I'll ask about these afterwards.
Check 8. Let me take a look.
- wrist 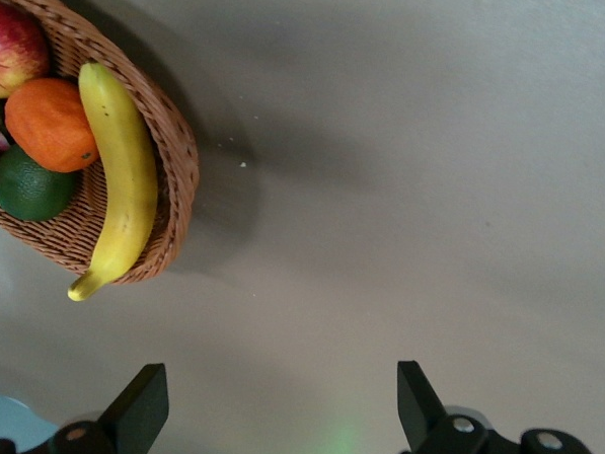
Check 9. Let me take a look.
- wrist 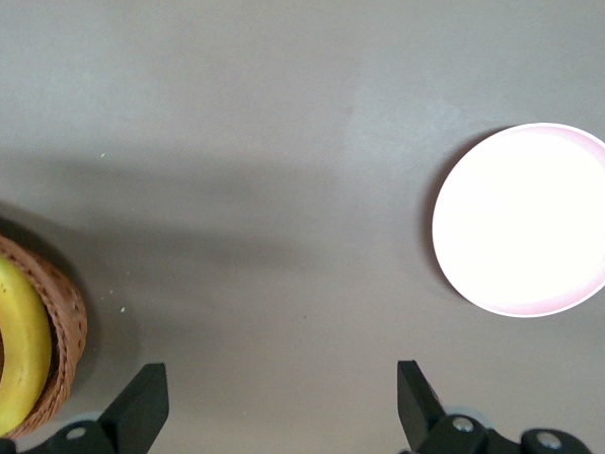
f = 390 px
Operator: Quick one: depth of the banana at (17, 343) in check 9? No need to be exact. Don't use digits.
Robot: forty-two centimetres
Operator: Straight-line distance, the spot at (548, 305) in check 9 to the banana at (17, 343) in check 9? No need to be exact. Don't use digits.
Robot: fifty-six centimetres
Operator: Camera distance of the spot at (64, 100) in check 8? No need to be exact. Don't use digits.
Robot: thirty-one centimetres
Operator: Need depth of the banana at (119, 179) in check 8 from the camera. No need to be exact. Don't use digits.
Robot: thirty-four centimetres
